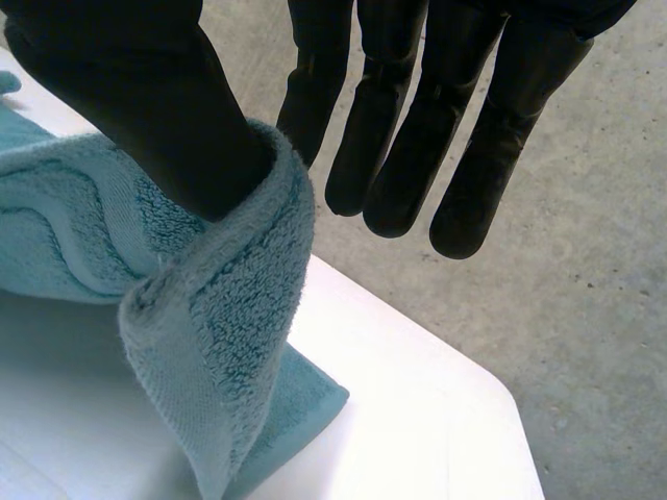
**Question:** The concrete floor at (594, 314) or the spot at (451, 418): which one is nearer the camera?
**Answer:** spot at (451, 418)

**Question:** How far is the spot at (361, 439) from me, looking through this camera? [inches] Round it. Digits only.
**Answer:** 15

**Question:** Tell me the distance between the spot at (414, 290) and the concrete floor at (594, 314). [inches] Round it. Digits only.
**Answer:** 11

